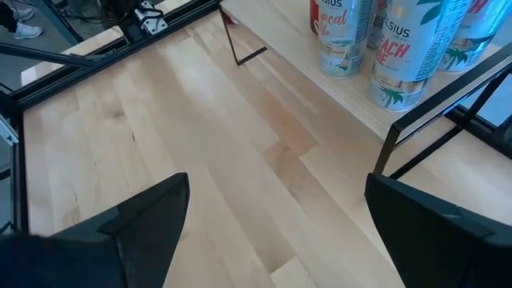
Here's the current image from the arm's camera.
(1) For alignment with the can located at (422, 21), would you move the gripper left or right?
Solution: Right.
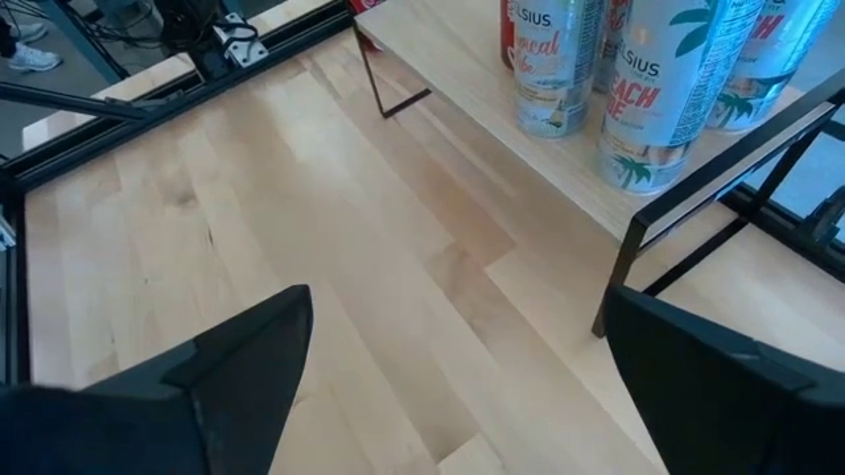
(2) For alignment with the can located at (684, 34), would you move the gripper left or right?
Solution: Right.
